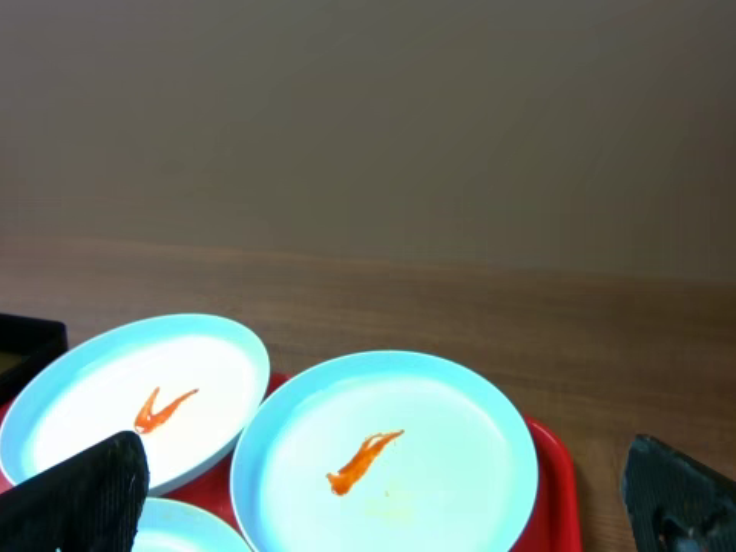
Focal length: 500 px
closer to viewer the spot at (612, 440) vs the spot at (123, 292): spot at (612, 440)
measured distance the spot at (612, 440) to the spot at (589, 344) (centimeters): 12.9
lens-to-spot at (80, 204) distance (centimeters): 74.9
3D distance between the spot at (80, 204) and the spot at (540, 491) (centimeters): 73.6
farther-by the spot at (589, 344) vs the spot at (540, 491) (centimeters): 15.9
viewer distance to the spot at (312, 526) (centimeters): 28.3
